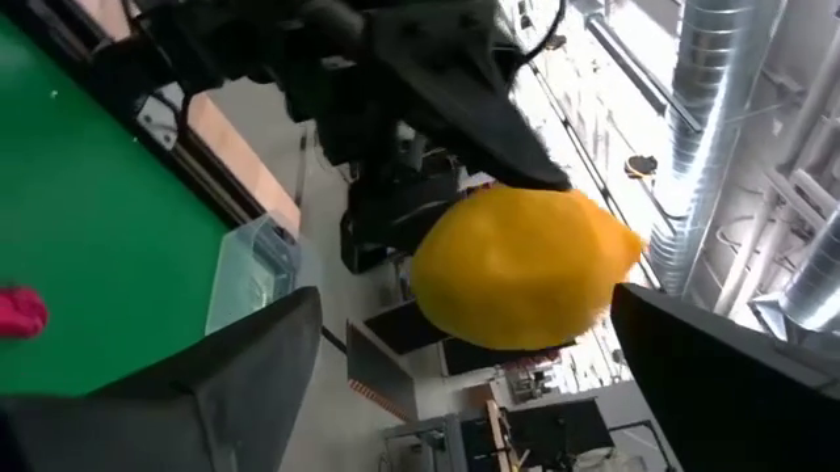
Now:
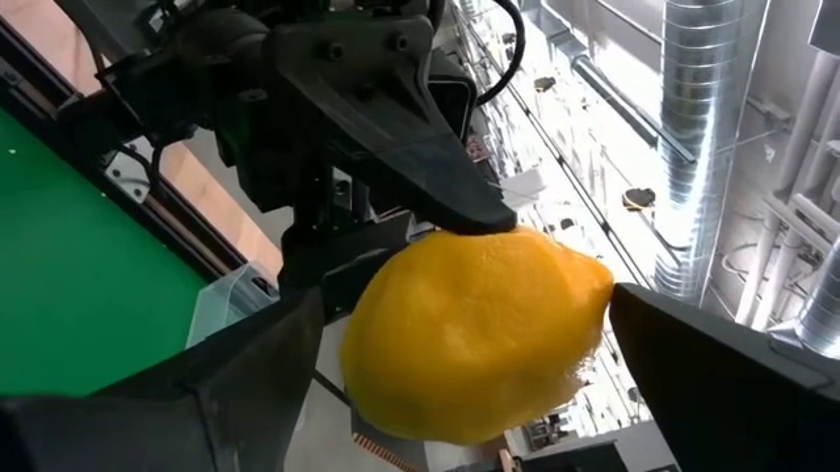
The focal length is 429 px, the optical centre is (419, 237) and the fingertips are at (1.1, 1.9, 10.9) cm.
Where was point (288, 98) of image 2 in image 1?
[379, 71]
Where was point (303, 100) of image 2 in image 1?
[397, 78]
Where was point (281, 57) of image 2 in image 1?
[378, 40]
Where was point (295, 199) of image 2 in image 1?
[364, 156]
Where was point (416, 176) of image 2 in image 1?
[488, 141]
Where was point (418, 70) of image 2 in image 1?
[485, 46]
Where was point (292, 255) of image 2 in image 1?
[359, 205]
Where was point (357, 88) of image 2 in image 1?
[434, 62]
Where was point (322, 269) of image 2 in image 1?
[387, 218]
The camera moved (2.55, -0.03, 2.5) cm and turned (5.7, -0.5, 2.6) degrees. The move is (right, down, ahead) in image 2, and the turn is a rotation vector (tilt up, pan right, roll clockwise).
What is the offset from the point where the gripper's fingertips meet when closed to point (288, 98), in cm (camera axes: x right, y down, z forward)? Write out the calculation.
Same point in image 1: (379, 71)
Lens distortion: small
Corrected for the turn = (379, 71) rotated by (-5.7, 0.5, -2.6) degrees = (378, 120)
Disparity in x = 378 - 288 = 90 px
Pixels from centre = 378 - 419 = -41 px
Depth = (focal length * move right - pixels from centre * move ahead) / disparity = (429 * 2.55 - (-41) * 2.5) / 90 = (1093.95 - (-102.5)) / 90 = 1196.45 / 90 = 13.3 cm
Right of the camera = (x - centre x) * depth / focal length = (288 - 419) * 13.3 / 429 = -4.1 cm
Down from the camera = (y - centre y) * depth / focal length = (98 - 237) * 13.3 / 429 = -4.3 cm
From the fingertips = (right, down, depth) - fingertips = (-4.1, -4.3, 13.3) - (1.1, 1.9, 10.9) = (-5.2, -6.2, 2.4) cm
If I closed now, would that point be between the fingertips? no
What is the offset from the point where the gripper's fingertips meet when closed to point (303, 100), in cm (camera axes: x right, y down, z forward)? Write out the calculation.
Same point in image 1: (397, 78)
Lens distortion: small
Corrected for the turn = (397, 78) rotated by (-5.7, 0.5, -2.6) degrees = (395, 126)
Disparity in x = 395 - 303 = 92 px
Pixels from centre = 395 - 419 = -24 px
Depth = (focal length * move right - pixels from centre * move ahead) / disparity = (429 * 2.55 - (-24) * 2.5) / 92 = (1093.95 - (-60)) / 92 = 1153.95 / 92 = 12.5 cm
Right of the camera = (x - centre x) * depth / focal length = (303 - 419) * 12.5 / 429 = -3.4 cm
Down from the camera = (y - centre y) * depth / focal length = (100 - 237) * 12.5 / 429 = -4.0 cm
From the fingertips = (right, down, depth) - fingertips = (-3.4, -4.0, 12.5) - (1.1, 1.9, 10.9) = (-4.5, -5.9, 1.6) cm
If I closed now, would that point be between the fingertips? no
